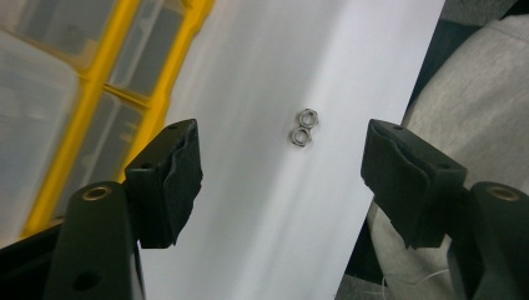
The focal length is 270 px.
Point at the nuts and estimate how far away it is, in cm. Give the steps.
Position in the image: (303, 128)
Endpoints: (296, 145), (310, 110)
Size in pixels = √((310 - 296)² + (145 - 110)²) = 38 px
Actual size ≈ 4.2 cm
Depth = focal length · actual size / size in pixels = 270 · 4.2 / 38 = 29.8 cm
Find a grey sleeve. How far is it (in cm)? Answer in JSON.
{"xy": [474, 93], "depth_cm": 31.7}
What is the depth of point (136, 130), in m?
0.29
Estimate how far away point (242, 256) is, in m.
0.30
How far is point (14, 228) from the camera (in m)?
0.19
